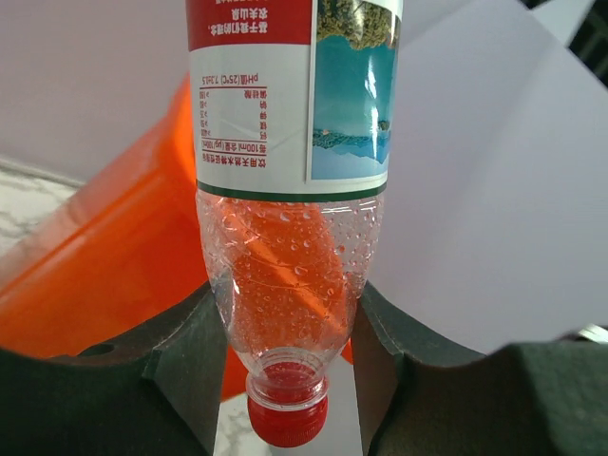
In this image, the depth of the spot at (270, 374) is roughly one hundred twenty-six millimetres.
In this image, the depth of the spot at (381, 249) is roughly eight hundred three millimetres.
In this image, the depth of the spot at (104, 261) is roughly two hundred ninety-one millimetres.
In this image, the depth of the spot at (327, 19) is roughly eighty-one millimetres.
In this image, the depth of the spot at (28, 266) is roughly three hundred thirty-seven millimetres.
